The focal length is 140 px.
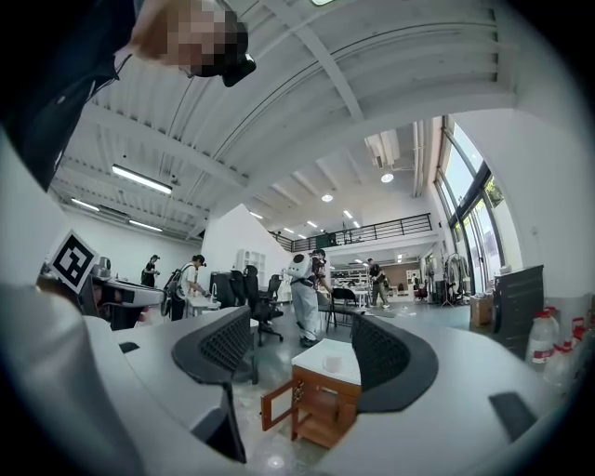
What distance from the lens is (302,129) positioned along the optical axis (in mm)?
1343

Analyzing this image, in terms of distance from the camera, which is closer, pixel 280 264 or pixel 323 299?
pixel 323 299

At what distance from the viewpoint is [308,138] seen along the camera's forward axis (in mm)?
1408

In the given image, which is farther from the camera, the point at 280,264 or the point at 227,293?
the point at 280,264

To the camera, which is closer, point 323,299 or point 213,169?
point 213,169

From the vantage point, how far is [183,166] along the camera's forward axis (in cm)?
159.9

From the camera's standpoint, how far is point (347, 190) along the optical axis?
6766 millimetres

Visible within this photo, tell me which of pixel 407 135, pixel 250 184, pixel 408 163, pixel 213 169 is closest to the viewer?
pixel 213 169

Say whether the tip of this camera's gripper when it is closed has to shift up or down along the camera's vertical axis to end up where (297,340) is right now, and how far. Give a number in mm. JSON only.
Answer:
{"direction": "down", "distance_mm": 1497}

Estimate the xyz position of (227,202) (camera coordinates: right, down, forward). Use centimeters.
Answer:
(-136.3, -70.8, 248.6)

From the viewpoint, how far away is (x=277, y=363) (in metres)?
1.23

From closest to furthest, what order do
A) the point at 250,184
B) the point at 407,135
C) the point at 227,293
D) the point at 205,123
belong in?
1. the point at 205,123
2. the point at 250,184
3. the point at 227,293
4. the point at 407,135

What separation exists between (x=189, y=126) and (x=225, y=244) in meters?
2.79

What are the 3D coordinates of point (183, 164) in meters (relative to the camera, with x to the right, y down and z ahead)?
(-1.657, -1.084, 1.556)

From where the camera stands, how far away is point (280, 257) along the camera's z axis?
5.57 m

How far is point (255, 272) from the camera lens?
6.268 ft

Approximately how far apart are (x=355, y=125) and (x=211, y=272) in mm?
3546

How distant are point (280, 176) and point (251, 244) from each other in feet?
9.93

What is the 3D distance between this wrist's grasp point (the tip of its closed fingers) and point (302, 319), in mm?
2158

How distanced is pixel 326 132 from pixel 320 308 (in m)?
2.55

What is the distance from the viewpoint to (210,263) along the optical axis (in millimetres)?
2880

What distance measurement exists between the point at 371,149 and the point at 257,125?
14.253 ft

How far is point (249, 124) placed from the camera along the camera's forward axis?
125.0 cm

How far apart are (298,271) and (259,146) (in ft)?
5.75

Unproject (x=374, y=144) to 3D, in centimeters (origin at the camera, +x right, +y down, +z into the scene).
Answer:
(244.4, -305.6, 372.5)

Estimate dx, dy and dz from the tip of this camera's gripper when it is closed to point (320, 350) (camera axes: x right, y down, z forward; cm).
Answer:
(15.0, 68.4, 67.3)

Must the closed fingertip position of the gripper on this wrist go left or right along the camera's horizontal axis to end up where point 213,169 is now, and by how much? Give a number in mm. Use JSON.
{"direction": "left", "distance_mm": 1195}
